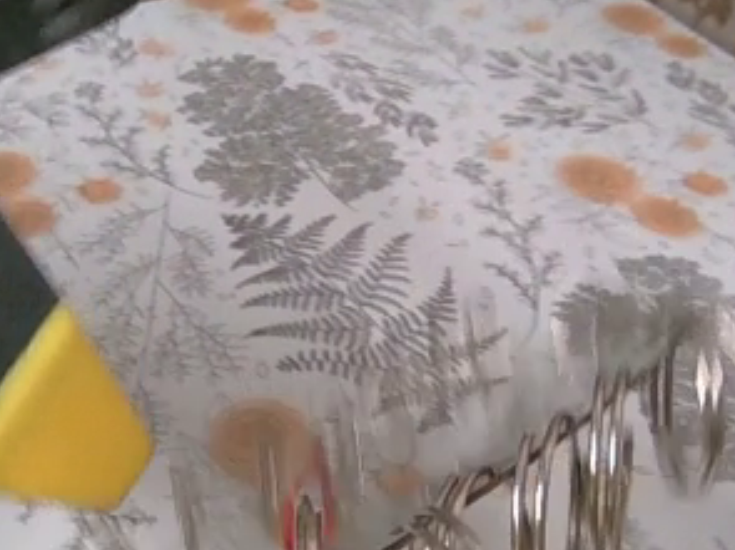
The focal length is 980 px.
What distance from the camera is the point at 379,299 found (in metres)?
0.434

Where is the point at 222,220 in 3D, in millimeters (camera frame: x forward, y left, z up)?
(468, 70, 26)

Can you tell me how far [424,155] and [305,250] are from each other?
0.324 feet

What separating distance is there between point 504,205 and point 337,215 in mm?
83

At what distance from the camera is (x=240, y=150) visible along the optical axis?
0.511m

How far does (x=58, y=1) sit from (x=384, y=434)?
22.7cm

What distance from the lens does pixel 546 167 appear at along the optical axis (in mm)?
515

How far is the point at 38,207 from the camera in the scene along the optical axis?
1.532ft

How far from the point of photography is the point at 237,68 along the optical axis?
570 mm

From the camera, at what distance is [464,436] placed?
0.380 m

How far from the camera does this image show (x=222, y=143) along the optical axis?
1.692ft

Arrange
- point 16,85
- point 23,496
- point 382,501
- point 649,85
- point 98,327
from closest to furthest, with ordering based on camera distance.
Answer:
point 23,496 → point 382,501 → point 98,327 → point 16,85 → point 649,85

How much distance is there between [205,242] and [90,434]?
0.978 feet

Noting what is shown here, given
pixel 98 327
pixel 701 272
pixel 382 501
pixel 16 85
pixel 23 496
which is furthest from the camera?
pixel 16 85

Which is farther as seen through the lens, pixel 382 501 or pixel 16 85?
pixel 16 85

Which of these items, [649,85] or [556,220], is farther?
[649,85]

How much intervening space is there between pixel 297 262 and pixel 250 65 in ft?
0.573

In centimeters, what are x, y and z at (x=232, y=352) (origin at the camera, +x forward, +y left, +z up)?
(40.5, 5.7, -3.2)

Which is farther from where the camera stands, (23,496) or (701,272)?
(701,272)

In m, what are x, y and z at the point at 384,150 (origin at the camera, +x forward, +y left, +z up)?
(0.518, -0.008, 0.065)

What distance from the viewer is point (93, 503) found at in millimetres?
166

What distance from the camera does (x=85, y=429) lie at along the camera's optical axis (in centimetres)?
15.9

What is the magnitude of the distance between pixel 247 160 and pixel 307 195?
4.2 cm
